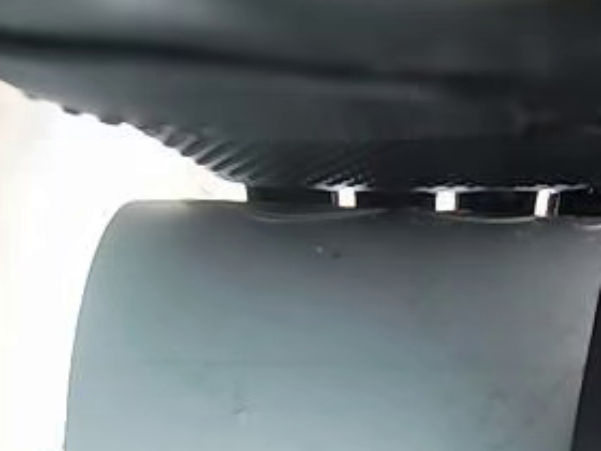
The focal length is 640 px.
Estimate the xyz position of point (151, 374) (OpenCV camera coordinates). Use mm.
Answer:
(-16, 17, 74)

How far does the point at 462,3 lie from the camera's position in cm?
4.9

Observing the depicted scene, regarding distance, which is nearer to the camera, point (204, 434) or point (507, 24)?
point (507, 24)

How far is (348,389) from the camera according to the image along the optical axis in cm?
7.0

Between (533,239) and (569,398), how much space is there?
0.063ft

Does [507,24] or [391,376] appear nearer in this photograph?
[507,24]

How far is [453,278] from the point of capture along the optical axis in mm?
71

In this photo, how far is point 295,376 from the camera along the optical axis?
7.2cm

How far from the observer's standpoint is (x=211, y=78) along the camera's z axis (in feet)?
0.20

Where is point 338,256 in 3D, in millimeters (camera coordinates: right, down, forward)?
(4, 4, 75)

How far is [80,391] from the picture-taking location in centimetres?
7.4

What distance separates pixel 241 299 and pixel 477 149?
1.21 inches

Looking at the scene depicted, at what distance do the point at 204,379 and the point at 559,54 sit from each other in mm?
49

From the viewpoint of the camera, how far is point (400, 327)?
0.232 ft

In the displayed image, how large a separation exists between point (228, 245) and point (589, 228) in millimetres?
43

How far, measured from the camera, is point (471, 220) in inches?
3.04

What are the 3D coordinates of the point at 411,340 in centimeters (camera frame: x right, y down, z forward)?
(1.2, 1.3, 7.0)

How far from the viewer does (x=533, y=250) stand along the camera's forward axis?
0.07 meters

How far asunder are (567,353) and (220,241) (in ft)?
0.14
